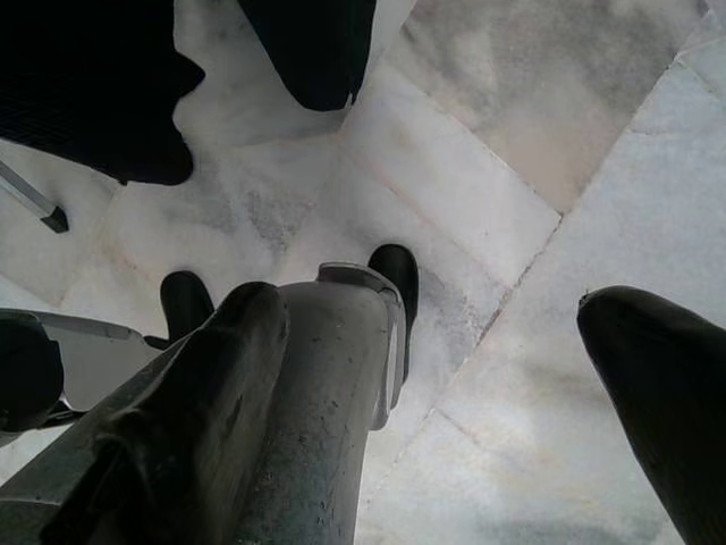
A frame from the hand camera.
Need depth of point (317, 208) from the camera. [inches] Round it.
24in
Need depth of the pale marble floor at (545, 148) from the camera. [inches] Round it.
23in
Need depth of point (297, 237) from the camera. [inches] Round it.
24in
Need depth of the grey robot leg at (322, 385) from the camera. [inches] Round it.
5in
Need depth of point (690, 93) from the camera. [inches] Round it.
22in
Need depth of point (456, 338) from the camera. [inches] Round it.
24in
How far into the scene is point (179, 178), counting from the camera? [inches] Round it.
24in
